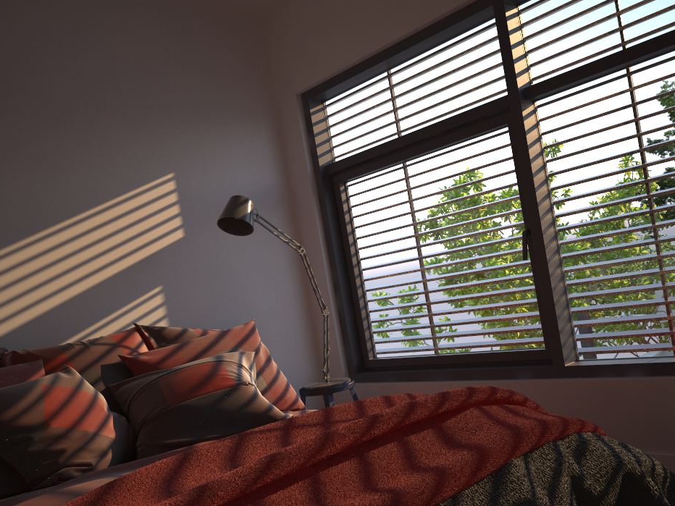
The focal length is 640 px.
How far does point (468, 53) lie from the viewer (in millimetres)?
3524

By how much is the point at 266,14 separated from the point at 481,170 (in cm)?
189

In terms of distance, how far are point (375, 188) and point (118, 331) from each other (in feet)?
5.78

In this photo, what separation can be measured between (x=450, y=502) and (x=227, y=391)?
120 cm

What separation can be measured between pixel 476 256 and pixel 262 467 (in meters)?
2.35

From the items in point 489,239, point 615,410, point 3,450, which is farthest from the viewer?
point 489,239

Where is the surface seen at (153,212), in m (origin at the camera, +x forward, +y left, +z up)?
(3.65, 1.04, 0.23)

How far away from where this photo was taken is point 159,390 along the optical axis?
2.59 meters

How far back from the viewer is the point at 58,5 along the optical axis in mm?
3485

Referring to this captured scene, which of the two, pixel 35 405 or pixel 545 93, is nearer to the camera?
pixel 35 405

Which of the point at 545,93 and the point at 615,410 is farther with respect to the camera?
the point at 545,93

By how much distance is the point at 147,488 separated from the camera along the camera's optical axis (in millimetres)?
1637

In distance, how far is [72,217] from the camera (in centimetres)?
333

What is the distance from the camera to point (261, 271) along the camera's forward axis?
4099 mm

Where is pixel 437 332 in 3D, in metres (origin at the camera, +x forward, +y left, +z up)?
(3.81, -0.60, -0.48)

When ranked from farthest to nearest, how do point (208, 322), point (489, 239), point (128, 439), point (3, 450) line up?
point (208, 322) → point (489, 239) → point (128, 439) → point (3, 450)

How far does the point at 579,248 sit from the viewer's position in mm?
3146

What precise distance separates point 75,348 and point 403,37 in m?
2.38

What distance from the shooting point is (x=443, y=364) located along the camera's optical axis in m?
3.77

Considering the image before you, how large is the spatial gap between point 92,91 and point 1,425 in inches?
77.8

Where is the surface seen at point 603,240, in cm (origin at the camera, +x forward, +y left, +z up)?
(306, -127, 6)

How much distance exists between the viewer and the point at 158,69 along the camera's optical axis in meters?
3.84

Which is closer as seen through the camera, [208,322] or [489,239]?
[489,239]
